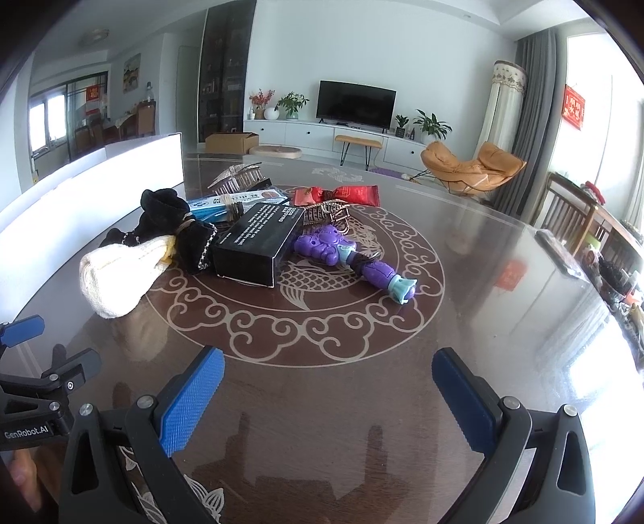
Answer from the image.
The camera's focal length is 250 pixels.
the spot at pixel (265,368) distance to camera: 0.5ft
the spot at pixel (487,189) distance to camera: 5.3ft
the spot at pixel (390,91) depth value: 7.0ft
the spot at pixel (333,97) range from camera: 7.7ft
range to the spot at pixel (413,141): 7.7ft
less depth (the spot at pixel (172,170) vs the spot at pixel (379,243)): the spot at pixel (379,243)
